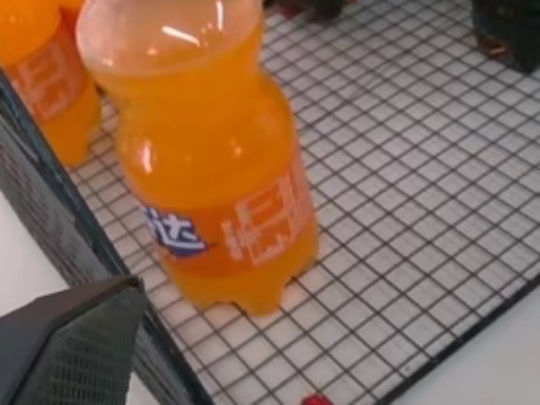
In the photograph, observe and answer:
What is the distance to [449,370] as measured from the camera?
10.47 inches

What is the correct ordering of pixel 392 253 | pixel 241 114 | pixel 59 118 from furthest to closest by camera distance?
pixel 59 118 > pixel 392 253 > pixel 241 114

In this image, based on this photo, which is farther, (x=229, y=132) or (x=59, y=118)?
(x=59, y=118)

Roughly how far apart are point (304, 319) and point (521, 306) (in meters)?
0.082

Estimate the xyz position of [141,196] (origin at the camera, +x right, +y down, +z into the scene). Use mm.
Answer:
(-42, -2, 257)

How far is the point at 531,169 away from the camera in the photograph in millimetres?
328

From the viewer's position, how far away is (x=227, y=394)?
0.909 ft

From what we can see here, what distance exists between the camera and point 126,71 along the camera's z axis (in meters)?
0.223

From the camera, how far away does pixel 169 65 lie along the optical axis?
223 mm

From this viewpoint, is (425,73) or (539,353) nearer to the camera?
(539,353)

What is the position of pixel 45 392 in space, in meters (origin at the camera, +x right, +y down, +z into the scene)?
(-0.022, 0.018, 0.076)

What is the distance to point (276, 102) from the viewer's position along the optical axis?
258 millimetres

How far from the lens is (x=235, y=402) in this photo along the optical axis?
0.276 meters

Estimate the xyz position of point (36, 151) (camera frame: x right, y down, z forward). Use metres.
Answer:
(-0.052, -0.011, 0.176)

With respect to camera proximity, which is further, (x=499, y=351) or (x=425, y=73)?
(x=425, y=73)

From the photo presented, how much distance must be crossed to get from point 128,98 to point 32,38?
0.440 ft

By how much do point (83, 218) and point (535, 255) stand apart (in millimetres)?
187

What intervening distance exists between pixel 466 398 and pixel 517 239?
0.248 ft

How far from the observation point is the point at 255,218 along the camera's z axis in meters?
0.262

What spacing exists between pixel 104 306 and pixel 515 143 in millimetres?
282

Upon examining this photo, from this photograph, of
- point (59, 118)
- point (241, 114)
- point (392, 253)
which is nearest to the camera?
point (241, 114)

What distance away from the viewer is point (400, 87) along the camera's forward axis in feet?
1.274

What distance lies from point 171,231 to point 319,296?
0.236ft
